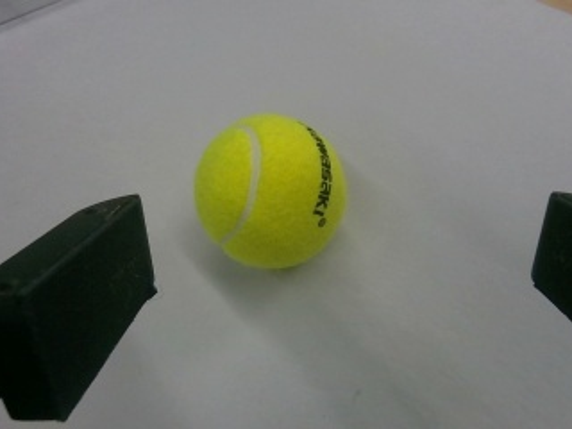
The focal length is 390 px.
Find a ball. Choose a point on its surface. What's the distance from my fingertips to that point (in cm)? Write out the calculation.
Where the fingertips would meet: at (344, 236), depth: about 11.2 cm
Ball: at (270, 190), depth: about 14.5 cm
Ahead = object depth - fingertip depth = 14.5 - 11.2 = 3.3 cm
Right of the fingertips: about -2.5 cm
Down from the fingertips: about -1.5 cm
Distance = sqrt(ahead^2 + right^2 + down^2) = sqrt(3.3^2 + (-2.5)^2 + (-1.5)^2) = 4.4 cm
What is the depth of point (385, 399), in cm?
15.7
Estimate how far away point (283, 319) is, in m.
0.176
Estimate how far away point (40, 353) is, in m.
0.057
